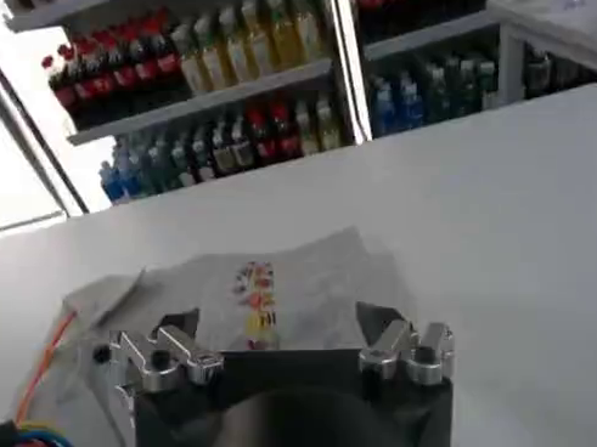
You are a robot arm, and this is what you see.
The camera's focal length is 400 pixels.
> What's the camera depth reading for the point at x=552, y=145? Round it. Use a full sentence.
The range from the camera to the point at x=552, y=145 is 43 centimeters.
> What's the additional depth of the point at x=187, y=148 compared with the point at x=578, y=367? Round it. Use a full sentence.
The depth gap between the point at x=578, y=367 and the farther point at x=187, y=148 is 112 centimeters.
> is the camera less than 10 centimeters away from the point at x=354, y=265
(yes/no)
no
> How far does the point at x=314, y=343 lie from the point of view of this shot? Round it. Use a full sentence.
The point at x=314, y=343 appears at a camera distance of 30 centimeters.
